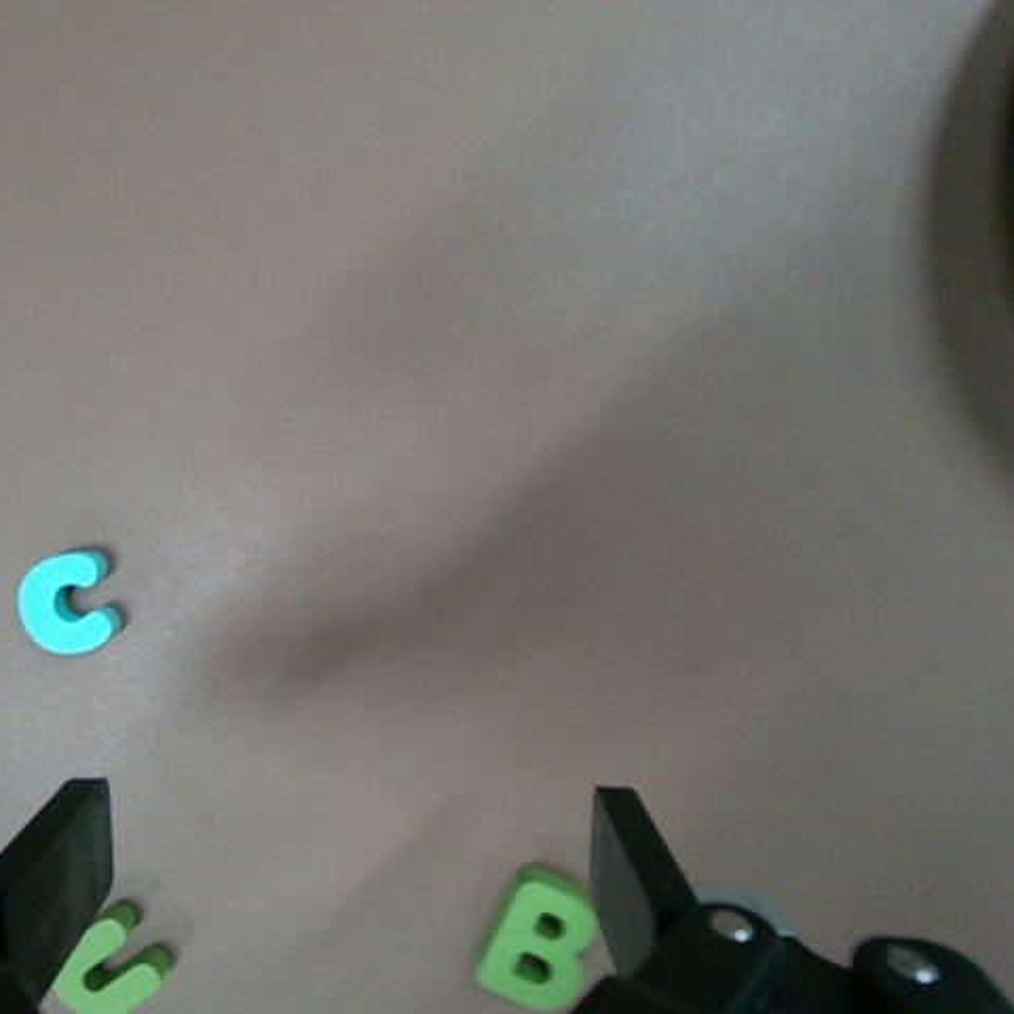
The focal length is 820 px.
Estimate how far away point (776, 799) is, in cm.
21.1
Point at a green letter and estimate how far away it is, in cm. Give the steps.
Location: (546, 928)
Opposite edges: (497, 921), (578, 957)
Size in pixels = sqrt((578 - 497)^2 + (957 - 921)^2) = 89 px
Real size: about 2.3 cm
Depth = focal length * real size / size in pixels = 820 * 2.3 / 89 = 21.2 cm
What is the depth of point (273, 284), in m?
0.203
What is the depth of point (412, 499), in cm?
20.6
